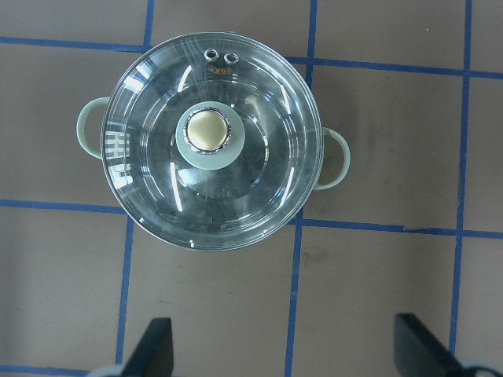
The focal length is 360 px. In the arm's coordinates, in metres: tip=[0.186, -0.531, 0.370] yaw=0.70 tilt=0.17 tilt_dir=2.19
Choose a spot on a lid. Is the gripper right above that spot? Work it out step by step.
Lid: pixel (212, 139)
Spot straight below the gripper: (259, 248)
Offset right in the picture ≈ -0.046 m
Offset up in the picture ≈ 0.118 m
Picture right, in the arm's axes = (cos(yaw), sin(yaw)) = (cos(0.70), sin(0.70)) = (0.765, 0.644)
Picture up, in the arm's axes = (-sin(yaw), cos(yaw)) = (-0.644, 0.765)
Move = offset right × picture right + offset up × picture up = -0.046 × (0.765, 0.644) + 0.118 × (-0.644, 0.765) = (-0.111, 0.061) m
Target = tip + move = (0.186, -0.531) + (-0.111, 0.061) = (0.075, -0.470) m
Distance to move = √((-0.111)² + 0.061²) = 0.127 m
Lined up (within 0.02 m)? 0.127 ≥ 0.02, so no
